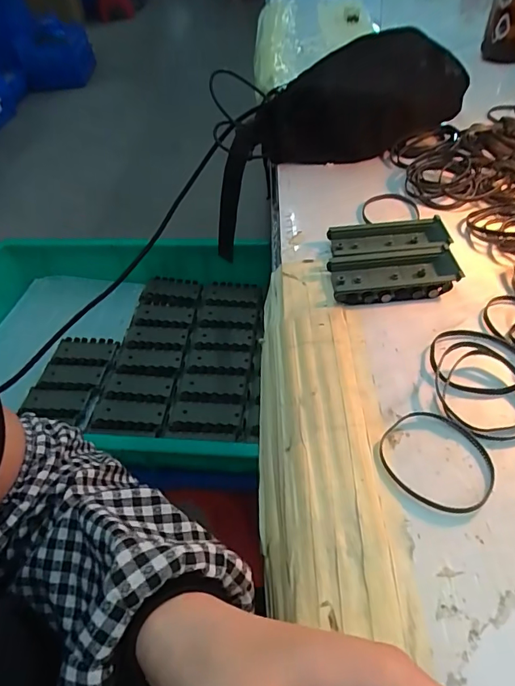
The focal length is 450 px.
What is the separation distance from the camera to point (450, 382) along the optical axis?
30.1 cm

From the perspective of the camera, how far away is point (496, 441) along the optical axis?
10.80 inches

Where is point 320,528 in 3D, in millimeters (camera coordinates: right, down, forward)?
(34, 99, 241)

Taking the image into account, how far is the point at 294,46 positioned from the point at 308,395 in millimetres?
744

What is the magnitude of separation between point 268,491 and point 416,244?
0.814 ft

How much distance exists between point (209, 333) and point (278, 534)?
0.44 m

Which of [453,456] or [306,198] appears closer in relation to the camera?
[453,456]

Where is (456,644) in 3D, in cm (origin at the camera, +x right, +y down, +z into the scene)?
(9.1, 13.8, 20.8)

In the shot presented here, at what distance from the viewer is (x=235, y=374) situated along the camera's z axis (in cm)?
61.2

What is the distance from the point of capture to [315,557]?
0.23m

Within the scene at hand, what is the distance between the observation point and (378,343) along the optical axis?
337 mm

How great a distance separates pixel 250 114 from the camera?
0.53 metres

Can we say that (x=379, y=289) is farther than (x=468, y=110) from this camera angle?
No

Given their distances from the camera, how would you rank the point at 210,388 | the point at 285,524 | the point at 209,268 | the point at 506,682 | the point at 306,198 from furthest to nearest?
the point at 209,268
the point at 210,388
the point at 306,198
the point at 285,524
the point at 506,682

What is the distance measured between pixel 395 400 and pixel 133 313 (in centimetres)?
50.6

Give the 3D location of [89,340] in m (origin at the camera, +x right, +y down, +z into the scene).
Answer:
(-0.247, -0.004, 0.668)

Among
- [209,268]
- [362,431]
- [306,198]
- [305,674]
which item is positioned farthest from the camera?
[209,268]

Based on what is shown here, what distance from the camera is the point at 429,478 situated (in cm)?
26.3

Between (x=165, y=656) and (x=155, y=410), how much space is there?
425 millimetres

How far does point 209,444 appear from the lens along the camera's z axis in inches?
18.34

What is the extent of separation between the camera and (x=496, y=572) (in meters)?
0.23

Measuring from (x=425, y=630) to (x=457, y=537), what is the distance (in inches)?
1.95

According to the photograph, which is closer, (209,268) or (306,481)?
(306,481)
